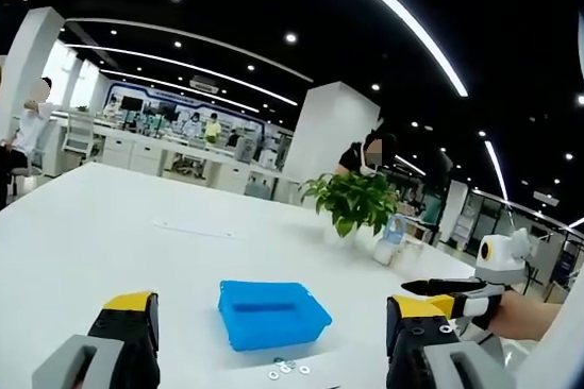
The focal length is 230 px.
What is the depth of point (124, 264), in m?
0.348
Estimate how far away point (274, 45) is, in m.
2.879
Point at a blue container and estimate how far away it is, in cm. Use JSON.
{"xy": [266, 316], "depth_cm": 35.8}
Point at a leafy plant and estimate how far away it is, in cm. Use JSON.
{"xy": [359, 200], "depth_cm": 77.1}
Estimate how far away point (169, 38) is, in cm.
310.1
